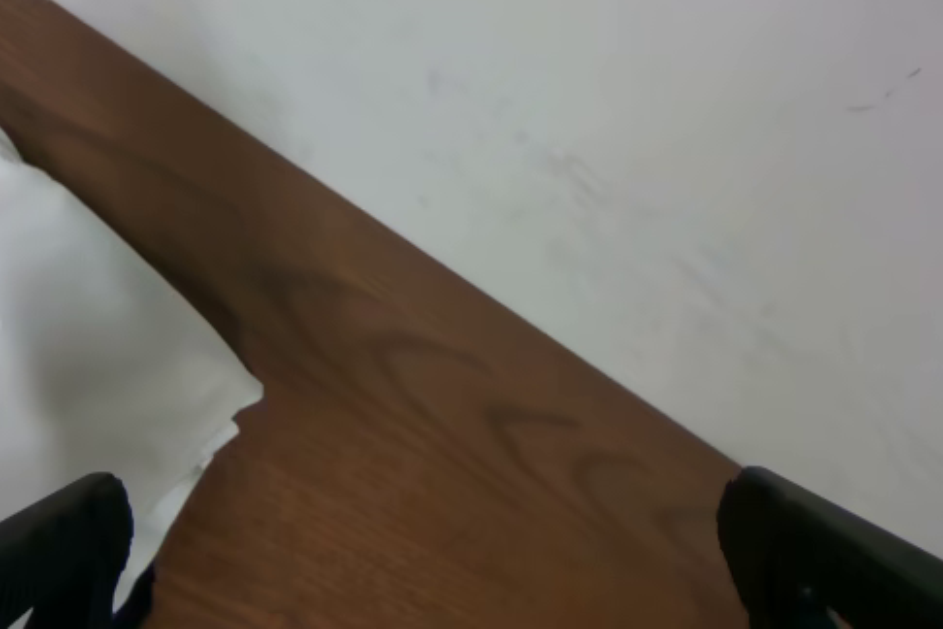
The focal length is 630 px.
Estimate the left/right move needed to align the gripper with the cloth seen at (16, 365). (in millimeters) left by 160 mm
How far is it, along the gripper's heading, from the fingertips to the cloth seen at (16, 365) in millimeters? 133 mm
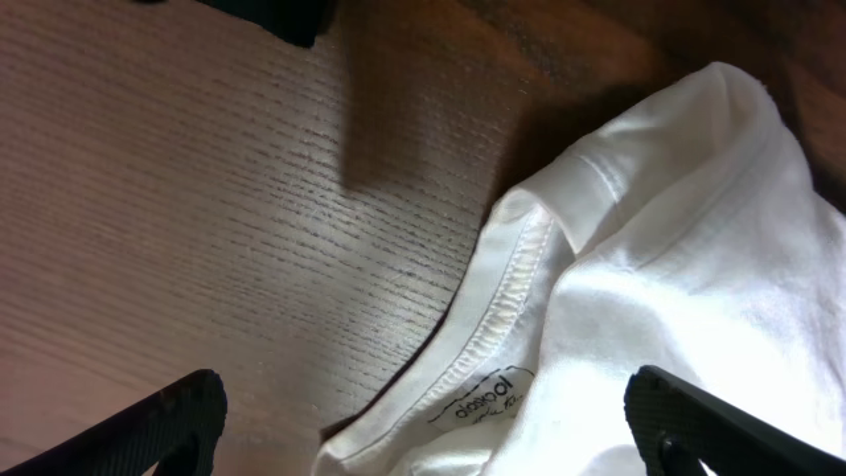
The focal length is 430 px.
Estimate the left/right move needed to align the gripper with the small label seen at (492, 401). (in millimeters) right by 27 mm
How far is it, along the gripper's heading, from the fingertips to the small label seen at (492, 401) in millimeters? 54 mm
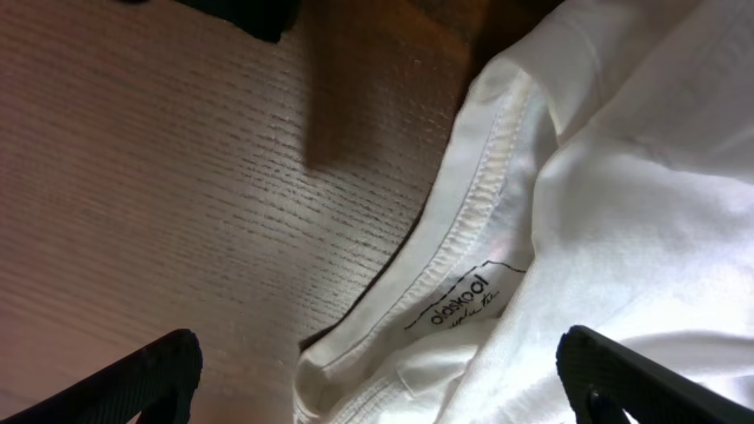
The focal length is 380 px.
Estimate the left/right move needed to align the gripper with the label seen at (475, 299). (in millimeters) right by 39 mm
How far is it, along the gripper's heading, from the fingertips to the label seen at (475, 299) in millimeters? 52 mm
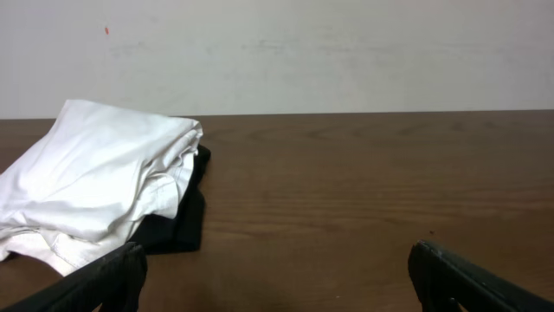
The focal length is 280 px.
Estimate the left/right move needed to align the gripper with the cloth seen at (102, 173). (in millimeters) left by 182 mm
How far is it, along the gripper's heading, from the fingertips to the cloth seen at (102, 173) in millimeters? 180 mm
